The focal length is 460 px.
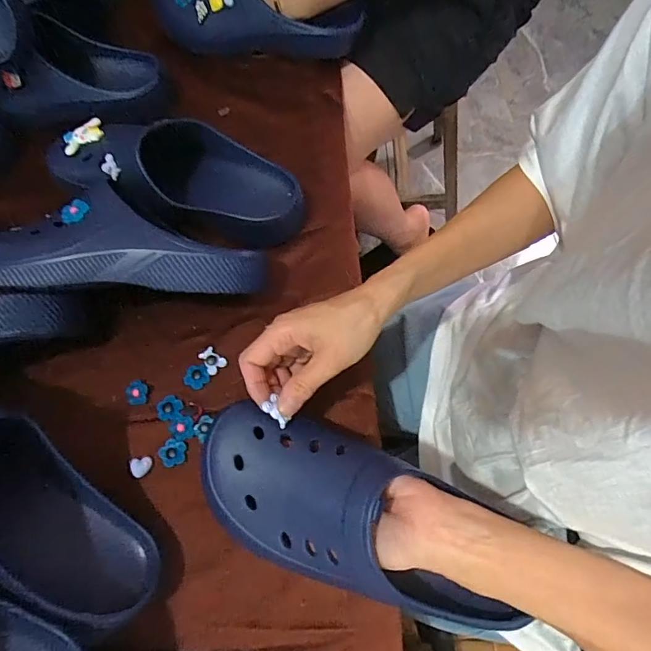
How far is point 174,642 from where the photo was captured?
375 mm

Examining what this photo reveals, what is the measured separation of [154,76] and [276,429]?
533mm

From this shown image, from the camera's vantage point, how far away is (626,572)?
0.978ft

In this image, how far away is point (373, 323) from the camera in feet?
1.158

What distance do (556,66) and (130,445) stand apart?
178.2 cm

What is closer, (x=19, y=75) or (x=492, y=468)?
(x=492, y=468)

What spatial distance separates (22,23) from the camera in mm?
547

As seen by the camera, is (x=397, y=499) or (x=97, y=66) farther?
(x=97, y=66)

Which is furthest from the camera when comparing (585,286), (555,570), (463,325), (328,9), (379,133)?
(379,133)

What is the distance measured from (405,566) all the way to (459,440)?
18.3cm

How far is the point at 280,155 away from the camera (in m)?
0.585

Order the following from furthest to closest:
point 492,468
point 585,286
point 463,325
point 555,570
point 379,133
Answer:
1. point 379,133
2. point 463,325
3. point 492,468
4. point 555,570
5. point 585,286

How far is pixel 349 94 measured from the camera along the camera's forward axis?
2.116 ft

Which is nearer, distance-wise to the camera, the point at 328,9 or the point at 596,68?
the point at 596,68

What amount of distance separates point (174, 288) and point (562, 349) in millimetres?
326

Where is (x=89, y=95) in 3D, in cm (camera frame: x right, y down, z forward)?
(-29.7, -29.0, 57.7)

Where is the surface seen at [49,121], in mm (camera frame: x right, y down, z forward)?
(-357, -263, 591)

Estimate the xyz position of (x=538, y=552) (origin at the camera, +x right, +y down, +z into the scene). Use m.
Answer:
(0.143, 0.152, 0.307)

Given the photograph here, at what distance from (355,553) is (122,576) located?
18.6cm

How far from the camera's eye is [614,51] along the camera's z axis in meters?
0.296

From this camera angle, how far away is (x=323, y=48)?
2.056 ft

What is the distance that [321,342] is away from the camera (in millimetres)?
349

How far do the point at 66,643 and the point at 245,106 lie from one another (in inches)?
23.75
